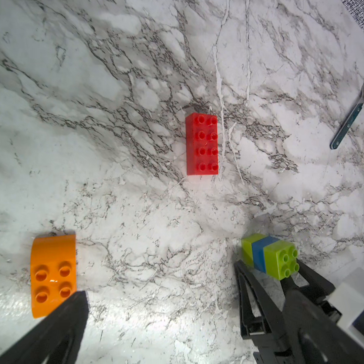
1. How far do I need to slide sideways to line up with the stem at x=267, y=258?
9.7 cm right.
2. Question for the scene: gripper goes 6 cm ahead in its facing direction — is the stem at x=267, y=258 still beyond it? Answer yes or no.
Yes.
